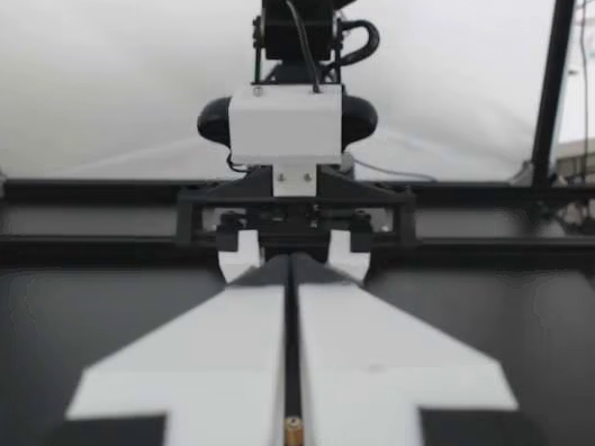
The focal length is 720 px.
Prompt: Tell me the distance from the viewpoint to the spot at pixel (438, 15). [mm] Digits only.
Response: 877

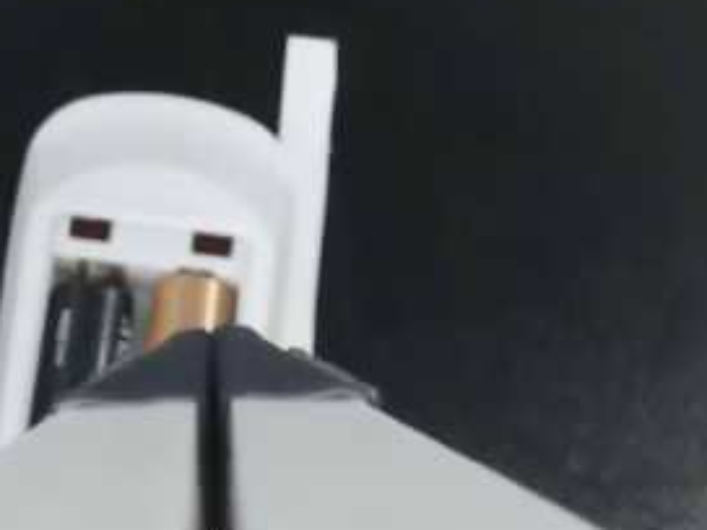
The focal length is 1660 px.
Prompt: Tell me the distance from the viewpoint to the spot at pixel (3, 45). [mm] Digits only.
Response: 302

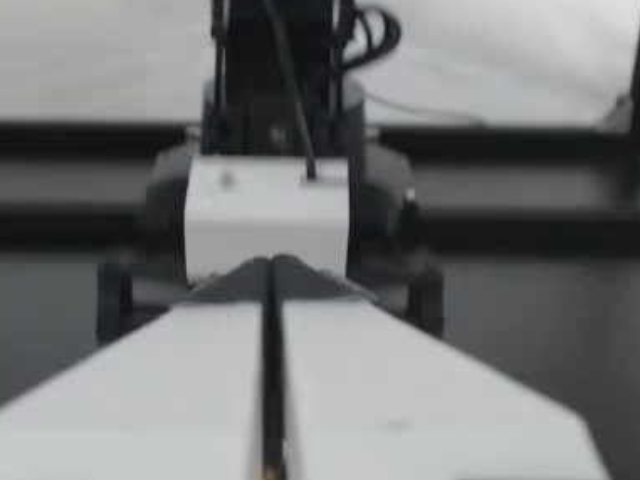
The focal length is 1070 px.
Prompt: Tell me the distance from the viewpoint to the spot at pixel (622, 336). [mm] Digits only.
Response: 660

